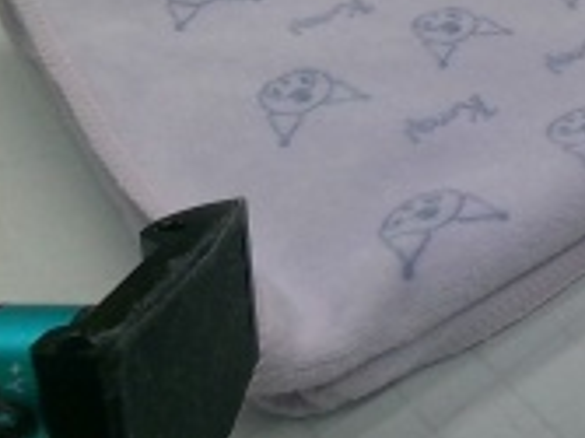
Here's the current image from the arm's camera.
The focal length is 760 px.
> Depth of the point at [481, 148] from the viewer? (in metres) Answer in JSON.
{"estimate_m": 0.188}
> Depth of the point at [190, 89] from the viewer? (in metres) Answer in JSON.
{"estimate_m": 0.213}
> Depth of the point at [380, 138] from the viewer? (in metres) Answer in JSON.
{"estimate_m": 0.195}
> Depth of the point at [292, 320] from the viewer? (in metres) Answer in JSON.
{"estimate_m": 0.154}
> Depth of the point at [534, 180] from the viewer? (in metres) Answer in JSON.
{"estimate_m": 0.172}
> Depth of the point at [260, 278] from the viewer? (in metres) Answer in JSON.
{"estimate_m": 0.164}
